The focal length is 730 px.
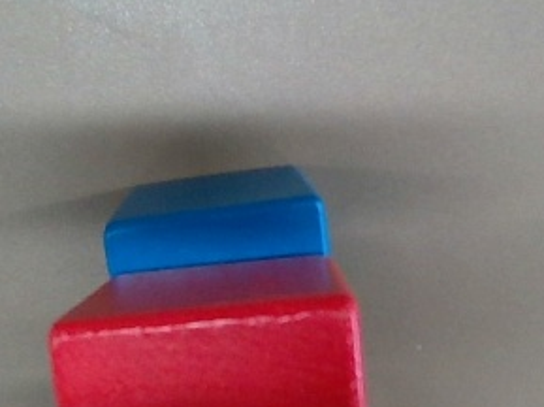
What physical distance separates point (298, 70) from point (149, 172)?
5.0cm

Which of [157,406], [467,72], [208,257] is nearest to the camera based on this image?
[157,406]

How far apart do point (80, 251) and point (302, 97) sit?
7.7 cm

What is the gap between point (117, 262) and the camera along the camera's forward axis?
0.527 feet

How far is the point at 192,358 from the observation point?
0.118 meters

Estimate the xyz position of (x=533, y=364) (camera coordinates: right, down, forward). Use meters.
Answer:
(0.082, 0.051, 0.226)

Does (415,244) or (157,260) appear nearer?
(157,260)

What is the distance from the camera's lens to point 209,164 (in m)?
0.207

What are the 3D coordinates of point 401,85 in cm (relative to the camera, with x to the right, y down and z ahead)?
(3.7, -3.3, 20.6)

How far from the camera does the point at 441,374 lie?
0.734ft

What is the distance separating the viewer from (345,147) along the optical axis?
20.8cm

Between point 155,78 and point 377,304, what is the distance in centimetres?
9.2

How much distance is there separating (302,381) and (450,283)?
11.2cm

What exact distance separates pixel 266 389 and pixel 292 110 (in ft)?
0.341

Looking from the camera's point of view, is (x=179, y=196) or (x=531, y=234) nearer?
(x=179, y=196)

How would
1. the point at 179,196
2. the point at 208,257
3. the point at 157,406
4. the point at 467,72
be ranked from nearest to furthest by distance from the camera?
1. the point at 157,406
2. the point at 208,257
3. the point at 179,196
4. the point at 467,72

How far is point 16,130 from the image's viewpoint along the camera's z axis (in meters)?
0.201

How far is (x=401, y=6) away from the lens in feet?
0.662

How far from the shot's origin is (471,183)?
0.213 m

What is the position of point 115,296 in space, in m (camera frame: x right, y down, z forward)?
(-0.029, 0.018, 0.137)

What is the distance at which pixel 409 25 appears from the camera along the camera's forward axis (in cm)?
20.3

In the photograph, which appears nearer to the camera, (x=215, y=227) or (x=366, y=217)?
(x=215, y=227)

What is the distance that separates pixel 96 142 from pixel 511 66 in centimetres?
11.9
